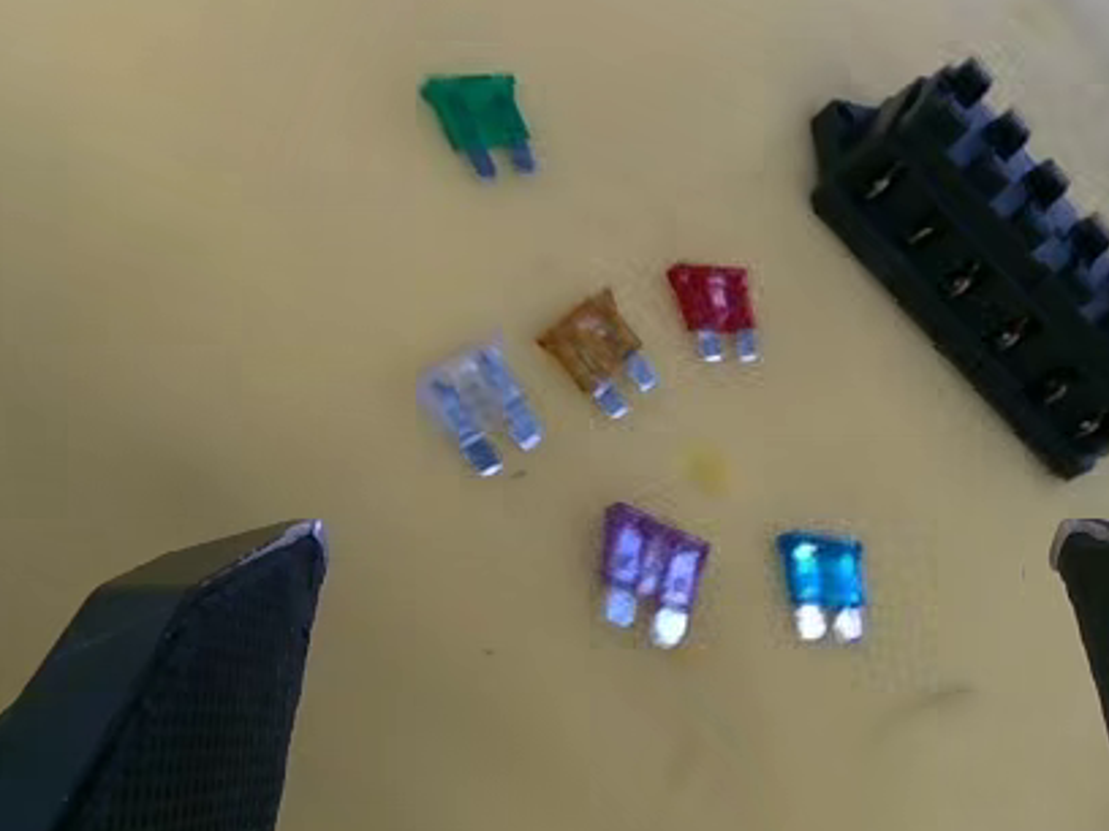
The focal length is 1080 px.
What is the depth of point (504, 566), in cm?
16.3
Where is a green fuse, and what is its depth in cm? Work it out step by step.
Position in the image: (477, 115)
Edges: (469, 74), (484, 179)
Size in pixels = sqrt((484 - 469)^2 + (179 - 74)^2) = 106 px
Real size: about 1.8 cm
Depth = focal length * real size / size in pixels = 1080 * 1.8 / 106 = 18.3 cm
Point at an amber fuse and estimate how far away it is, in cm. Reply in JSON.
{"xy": [599, 340], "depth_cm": 18.9}
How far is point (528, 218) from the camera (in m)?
0.20
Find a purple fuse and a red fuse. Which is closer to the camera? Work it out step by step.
Purple fuse: at (650, 560), depth: about 17.3 cm
Red fuse: at (708, 308), depth: about 20.5 cm
Depths: 17.3 < 20.5
Closer to the camera: purple fuse
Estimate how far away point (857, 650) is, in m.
0.19
